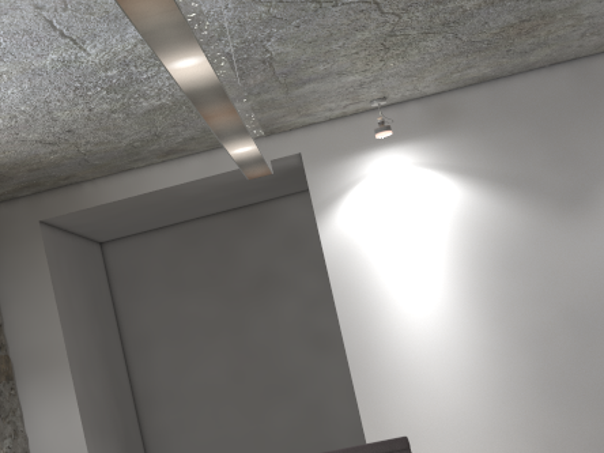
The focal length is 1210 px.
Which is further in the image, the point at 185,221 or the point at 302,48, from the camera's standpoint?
the point at 185,221

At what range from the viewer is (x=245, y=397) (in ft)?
22.8

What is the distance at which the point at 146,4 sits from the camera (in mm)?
1634

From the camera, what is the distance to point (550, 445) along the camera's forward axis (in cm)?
551

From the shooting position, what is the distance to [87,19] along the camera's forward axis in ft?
10.9

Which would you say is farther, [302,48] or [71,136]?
[71,136]

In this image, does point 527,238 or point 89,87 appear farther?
point 527,238

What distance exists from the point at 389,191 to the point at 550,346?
998 mm

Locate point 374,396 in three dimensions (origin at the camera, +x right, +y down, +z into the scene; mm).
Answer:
(331, 780, 5569)

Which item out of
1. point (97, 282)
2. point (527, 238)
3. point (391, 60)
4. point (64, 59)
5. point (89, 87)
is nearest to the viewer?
point (64, 59)

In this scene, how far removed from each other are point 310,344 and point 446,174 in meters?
1.71

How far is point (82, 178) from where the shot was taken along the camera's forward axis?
223 inches

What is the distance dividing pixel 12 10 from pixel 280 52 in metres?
1.31

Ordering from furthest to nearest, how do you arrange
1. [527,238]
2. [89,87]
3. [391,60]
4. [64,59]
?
[527,238]
[391,60]
[89,87]
[64,59]

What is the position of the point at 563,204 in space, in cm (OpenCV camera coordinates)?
(116, -9, 561)

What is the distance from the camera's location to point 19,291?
5700mm

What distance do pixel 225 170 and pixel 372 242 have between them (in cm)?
76

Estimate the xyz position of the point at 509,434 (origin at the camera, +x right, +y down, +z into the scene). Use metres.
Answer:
(0.93, 0.94, 5.52)

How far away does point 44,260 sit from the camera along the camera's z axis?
5.71 meters

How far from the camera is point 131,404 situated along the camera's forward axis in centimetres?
689

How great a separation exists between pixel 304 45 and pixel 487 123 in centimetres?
167

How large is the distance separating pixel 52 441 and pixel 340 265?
63.0 inches

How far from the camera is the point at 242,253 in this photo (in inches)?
277
